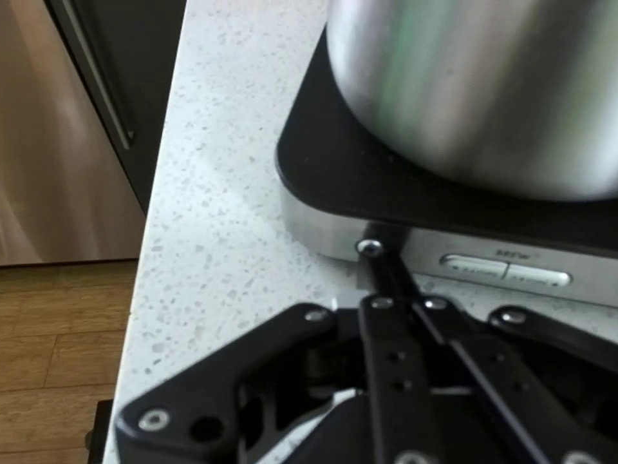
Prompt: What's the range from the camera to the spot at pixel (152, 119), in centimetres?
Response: about 85.8 centimetres

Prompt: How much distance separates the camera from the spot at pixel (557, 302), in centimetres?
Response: about 17.8 centimetres

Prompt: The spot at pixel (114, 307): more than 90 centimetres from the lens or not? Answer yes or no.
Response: yes

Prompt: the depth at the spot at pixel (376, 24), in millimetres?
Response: about 149 millimetres

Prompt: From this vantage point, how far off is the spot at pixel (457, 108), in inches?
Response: about 5.7 inches

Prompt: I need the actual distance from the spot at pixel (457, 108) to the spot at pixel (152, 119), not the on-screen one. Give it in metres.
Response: about 0.806 metres

